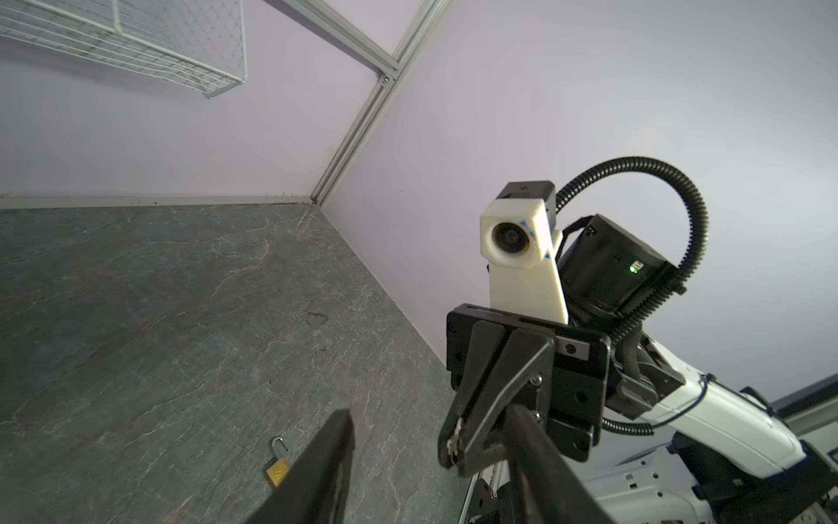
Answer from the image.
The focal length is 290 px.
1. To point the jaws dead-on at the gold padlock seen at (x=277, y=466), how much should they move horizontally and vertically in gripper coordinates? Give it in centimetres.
Left by 18.2 cm, down by 29.7 cm.
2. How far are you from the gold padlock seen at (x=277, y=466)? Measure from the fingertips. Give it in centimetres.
38.4 cm.
